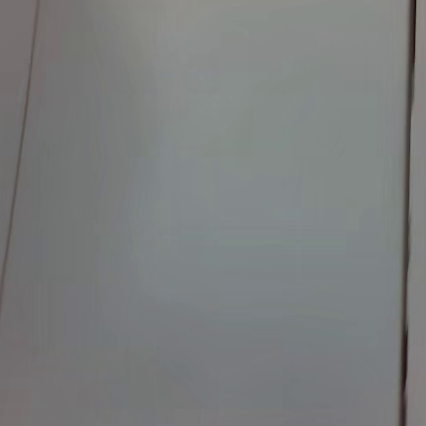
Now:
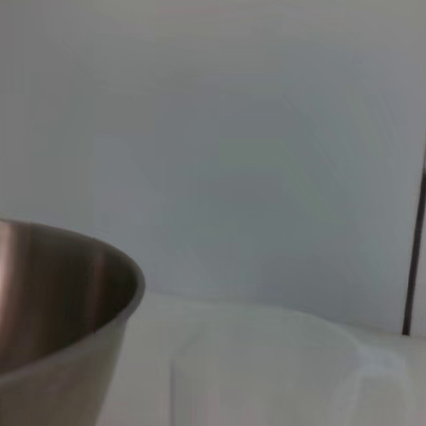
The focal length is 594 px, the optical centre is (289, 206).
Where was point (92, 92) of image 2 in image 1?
[118, 351]
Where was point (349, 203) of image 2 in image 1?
out of view
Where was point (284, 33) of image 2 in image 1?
[277, 297]
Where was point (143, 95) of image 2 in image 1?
[159, 352]
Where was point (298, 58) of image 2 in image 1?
[289, 318]
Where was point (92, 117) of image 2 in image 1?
[116, 373]
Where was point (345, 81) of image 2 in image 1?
[331, 337]
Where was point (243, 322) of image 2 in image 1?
out of view
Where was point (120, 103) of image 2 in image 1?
[140, 360]
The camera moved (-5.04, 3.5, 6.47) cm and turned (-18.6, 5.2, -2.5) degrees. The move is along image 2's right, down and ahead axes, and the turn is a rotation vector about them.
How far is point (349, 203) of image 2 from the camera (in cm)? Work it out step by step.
Same point in image 1: out of view, so can't triangulate
Estimated depth: about 42.4 cm
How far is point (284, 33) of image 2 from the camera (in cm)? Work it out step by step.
Same point in image 1: (277, 297)
Lens distortion: small
Without the rotation = (277, 297) rotated by (18.6, -5.2, 2.5) degrees = (222, 100)
Shift in y = 100 - 33 = 67 px
Pixels from centre = 100 - 206 = -106 px
Depth = (focal length * move down - pixels from centre * move ahead) / shift = (594 * 3.5 - (-106) * 6.47) / 67 = (2079 - (-685.82)) / 67 = 2764.82 / 67 = 41.3 cm
